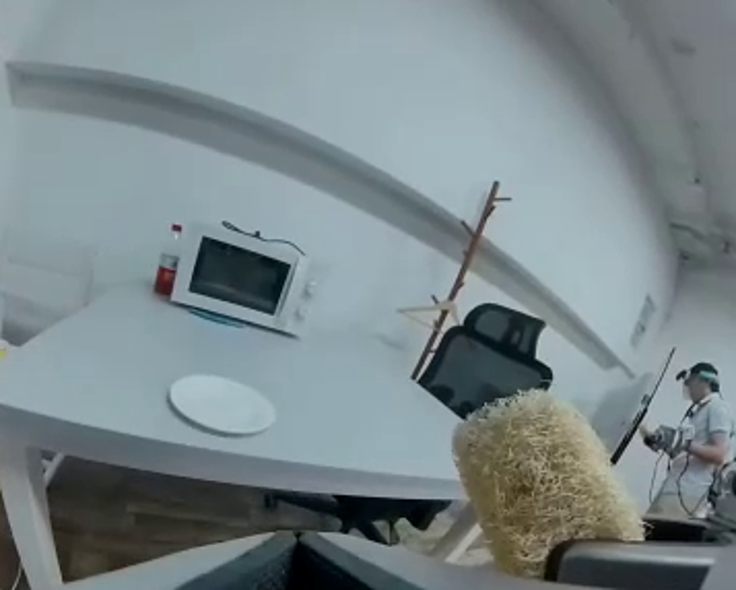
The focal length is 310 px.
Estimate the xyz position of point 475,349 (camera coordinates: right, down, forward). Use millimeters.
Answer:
(443, 209, 1278)

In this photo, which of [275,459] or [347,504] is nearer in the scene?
[275,459]

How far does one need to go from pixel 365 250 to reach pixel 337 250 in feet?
0.477

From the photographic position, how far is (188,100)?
1068 mm

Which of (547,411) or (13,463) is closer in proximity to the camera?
(547,411)

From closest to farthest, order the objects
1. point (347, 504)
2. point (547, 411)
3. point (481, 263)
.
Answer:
point (547, 411) < point (347, 504) < point (481, 263)

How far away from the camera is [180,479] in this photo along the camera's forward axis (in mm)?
947

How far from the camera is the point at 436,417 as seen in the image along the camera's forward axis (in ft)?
2.462

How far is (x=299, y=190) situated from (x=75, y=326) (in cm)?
110.5

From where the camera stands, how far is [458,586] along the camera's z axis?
56 mm

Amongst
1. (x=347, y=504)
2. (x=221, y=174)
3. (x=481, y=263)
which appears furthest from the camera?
(x=481, y=263)

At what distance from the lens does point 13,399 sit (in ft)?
0.600

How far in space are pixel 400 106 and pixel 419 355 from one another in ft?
4.062

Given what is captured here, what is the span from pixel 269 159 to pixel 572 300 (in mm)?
2092

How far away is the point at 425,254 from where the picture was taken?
5.522ft

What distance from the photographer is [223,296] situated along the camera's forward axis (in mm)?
842

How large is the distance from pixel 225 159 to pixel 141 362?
3.554 feet

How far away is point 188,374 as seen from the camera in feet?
1.390

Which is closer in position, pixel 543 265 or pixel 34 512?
pixel 34 512

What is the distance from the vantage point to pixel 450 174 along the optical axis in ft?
5.034

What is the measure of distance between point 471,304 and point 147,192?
172.2 cm

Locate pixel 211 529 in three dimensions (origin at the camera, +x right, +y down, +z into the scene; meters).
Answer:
(-0.536, 0.819, 0.796)

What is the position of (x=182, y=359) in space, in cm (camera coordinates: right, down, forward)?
(-32.0, 10.1, 46.9)
